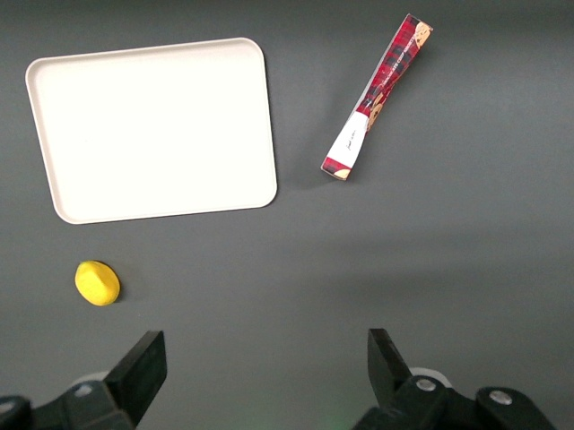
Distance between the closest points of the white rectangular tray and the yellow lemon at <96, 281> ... 0.064 m
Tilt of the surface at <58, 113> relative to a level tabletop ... 1 degree
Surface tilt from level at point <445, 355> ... 0 degrees
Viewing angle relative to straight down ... 10 degrees
